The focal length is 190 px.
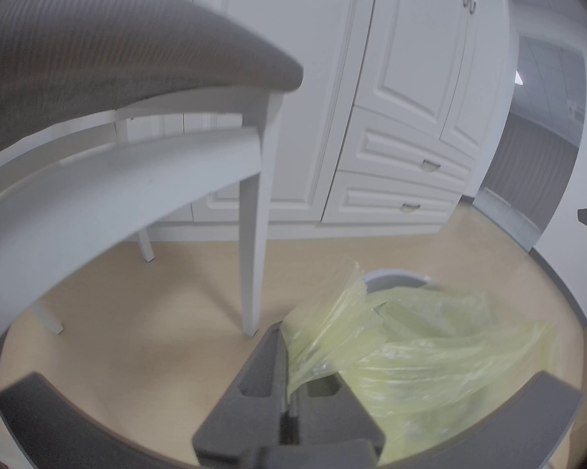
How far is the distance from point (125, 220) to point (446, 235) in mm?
1325

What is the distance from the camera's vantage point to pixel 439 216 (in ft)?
2.630

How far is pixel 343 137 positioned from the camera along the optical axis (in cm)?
44.9

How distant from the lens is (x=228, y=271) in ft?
1.605

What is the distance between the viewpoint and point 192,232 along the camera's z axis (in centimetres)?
52.3

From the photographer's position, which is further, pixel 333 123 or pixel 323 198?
pixel 323 198

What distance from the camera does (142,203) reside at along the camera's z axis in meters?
0.070

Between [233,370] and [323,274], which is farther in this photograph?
[323,274]

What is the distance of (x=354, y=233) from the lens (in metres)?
0.709

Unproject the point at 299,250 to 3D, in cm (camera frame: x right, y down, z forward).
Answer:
(2.1, 5.3, 61.6)

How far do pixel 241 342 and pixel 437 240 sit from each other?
1.048 meters

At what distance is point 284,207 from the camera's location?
0.549m

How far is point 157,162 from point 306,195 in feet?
1.593

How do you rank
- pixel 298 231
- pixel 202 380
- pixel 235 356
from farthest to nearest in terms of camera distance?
pixel 298 231 > pixel 235 356 > pixel 202 380

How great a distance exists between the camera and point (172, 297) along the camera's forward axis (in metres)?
0.383

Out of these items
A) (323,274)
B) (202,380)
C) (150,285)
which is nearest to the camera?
(202,380)

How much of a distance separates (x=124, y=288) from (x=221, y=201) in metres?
0.356

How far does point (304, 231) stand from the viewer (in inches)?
25.02

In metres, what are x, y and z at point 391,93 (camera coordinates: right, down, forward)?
(0.272, -0.385, 0.392)

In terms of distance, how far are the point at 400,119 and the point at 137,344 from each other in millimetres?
872

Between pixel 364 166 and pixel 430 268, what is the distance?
50.8cm

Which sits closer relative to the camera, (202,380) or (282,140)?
(202,380)

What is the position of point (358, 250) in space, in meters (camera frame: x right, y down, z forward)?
(0.240, 0.058, 0.668)
